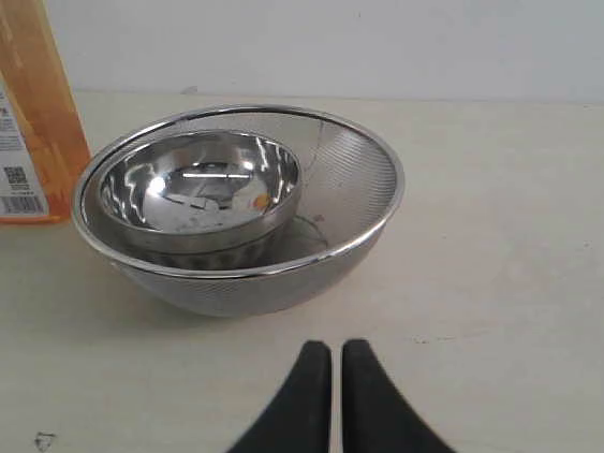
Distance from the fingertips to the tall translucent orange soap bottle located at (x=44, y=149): 37 cm.
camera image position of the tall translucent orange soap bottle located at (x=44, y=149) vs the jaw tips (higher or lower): Higher.
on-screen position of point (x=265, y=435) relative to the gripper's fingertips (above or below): Below.
